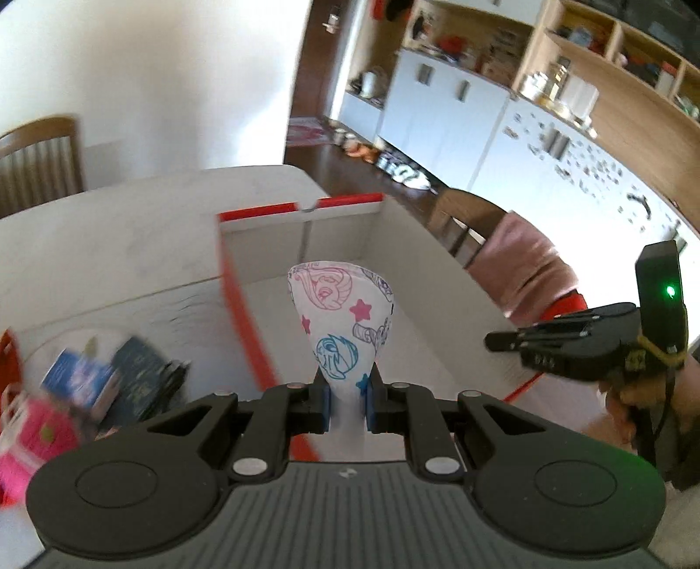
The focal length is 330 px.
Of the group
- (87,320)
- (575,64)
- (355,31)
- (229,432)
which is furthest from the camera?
(355,31)

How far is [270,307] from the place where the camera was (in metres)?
0.369

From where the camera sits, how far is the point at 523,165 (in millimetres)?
1551

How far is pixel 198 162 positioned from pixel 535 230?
3.968ft

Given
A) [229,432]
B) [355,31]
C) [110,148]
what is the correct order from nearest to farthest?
[229,432]
[110,148]
[355,31]

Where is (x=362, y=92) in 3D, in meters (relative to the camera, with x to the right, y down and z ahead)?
(0.129, -1.763, 2.518)

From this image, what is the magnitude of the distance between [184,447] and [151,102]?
49.64 inches

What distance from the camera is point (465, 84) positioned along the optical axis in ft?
5.471

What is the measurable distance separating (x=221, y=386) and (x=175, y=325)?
9.3 cm

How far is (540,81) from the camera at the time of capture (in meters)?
1.375

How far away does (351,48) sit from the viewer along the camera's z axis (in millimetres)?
2331

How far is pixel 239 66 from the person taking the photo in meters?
0.955

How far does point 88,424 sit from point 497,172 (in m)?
2.049

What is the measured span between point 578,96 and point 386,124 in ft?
4.934

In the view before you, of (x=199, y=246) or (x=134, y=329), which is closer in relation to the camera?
(x=134, y=329)

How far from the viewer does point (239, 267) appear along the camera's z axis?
360mm

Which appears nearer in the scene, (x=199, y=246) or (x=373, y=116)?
(x=199, y=246)

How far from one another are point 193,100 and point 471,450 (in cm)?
130.2

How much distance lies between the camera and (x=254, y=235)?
1.098ft

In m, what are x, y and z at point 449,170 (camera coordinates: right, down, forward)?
(0.682, -0.808, 2.014)

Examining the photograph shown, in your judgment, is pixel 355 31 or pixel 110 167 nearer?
pixel 110 167

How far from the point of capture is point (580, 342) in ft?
0.633

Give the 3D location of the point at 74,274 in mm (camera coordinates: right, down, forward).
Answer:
(-370, -23, 327)
